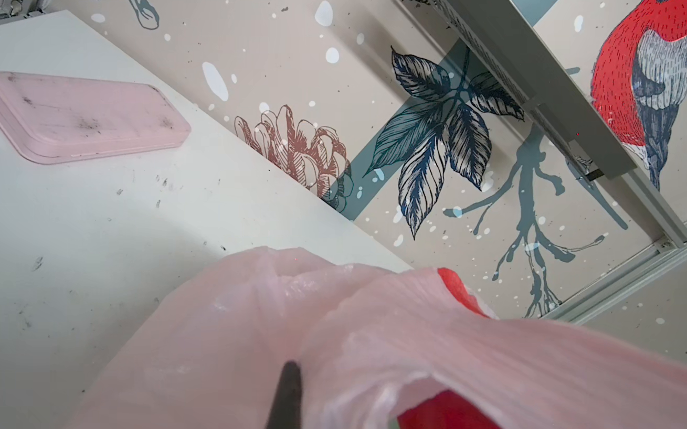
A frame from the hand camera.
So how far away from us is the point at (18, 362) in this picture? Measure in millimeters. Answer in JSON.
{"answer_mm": 199}
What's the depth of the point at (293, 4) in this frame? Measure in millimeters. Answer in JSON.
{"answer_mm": 516}
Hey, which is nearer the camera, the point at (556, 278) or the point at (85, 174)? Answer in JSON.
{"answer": "point at (85, 174)"}
